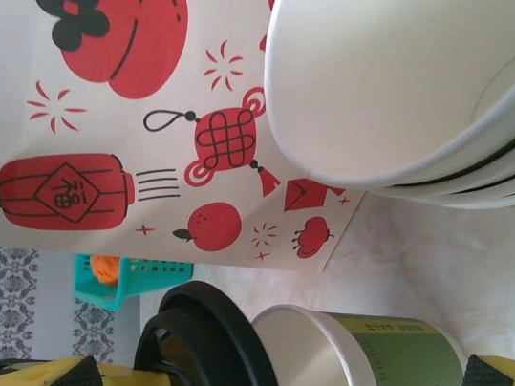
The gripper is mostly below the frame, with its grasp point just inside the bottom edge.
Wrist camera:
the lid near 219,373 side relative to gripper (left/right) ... Left.
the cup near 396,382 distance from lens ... 6.2 inches.
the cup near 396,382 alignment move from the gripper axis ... Right: 1.9 inches; down: 2.1 inches.
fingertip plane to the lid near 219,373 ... 1.2 inches.
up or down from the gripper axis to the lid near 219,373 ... Down.
